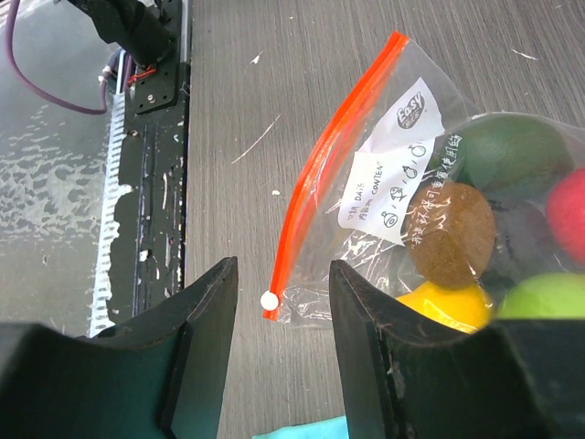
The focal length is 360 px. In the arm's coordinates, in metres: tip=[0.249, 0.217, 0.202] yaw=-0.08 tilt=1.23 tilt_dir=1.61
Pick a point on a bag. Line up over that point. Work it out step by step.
Bag: pixel (452, 205)
Going straight down, the gripper lands at: (353, 311)
Gap right in the picture ≈ 0.081 m
Gap up in the picture ≈ 0.053 m
Picture right, in the arm's axes = (cos(yaw), sin(yaw)) = (cos(-0.08), sin(-0.08)) = (0.997, -0.080)
Picture up, in the arm's axes = (-sin(yaw), cos(yaw)) = (0.080, 0.997)
Move = gap right · picture right + gap up · picture up = 0.081 · (0.997, -0.080) + 0.053 · (0.080, 0.997) = (0.085, 0.046) m
New position = tip + move = (0.249, 0.217) + (0.085, 0.046) = (0.334, 0.263) m
Distance to move = √(0.085² + 0.046²) = 0.097 m
Lined up to begin with (within 0.02 m)? 0.097 ≥ 0.02, so no
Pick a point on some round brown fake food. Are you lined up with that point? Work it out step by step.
Round brown fake food: pixel (452, 226)
Going straight down, the gripper lands at: (353, 311)
Gap right in the picture ≈ 0.079 m
Gap up in the picture ≈ 0.039 m
Picture right, in the arm's axes = (cos(yaw), sin(yaw)) = (cos(-0.08), sin(-0.08)) = (0.997, -0.080)
Picture up, in the arm's axes = (-sin(yaw), cos(yaw)) = (0.080, 0.997)
Move = gap right · picture right + gap up · picture up = 0.079 · (0.997, -0.080) + 0.039 · (0.080, 0.997) = (0.082, 0.033) m
New position = tip + move = (0.249, 0.217) + (0.082, 0.033) = (0.331, 0.250) m
Distance to move = √(0.082² + 0.033²) = 0.088 m
Lined up (within 0.02 m)? 0.088 ≥ 0.02, so no
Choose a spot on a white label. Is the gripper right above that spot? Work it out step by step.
White label: pixel (390, 162)
Going straight down, the gripper lands at: (353, 311)
Gap right in the picture ≈ 0.047 m
Gap up in the picture ≈ 0.086 m
Picture right, in the arm's axes = (cos(yaw), sin(yaw)) = (cos(-0.08), sin(-0.08)) = (0.997, -0.080)
Picture up, in the arm's axes = (-sin(yaw), cos(yaw)) = (0.080, 0.997)
Move = gap right · picture right + gap up · picture up = 0.047 · (0.997, -0.080) + 0.086 · (0.080, 0.997) = (0.054, 0.082) m
New position = tip + move = (0.249, 0.217) + (0.054, 0.082) = (0.303, 0.299) m
Distance to move = √(0.054² + 0.082²) = 0.098 m
Lined up (within 0.02 m)? 0.098 ≥ 0.02, so no
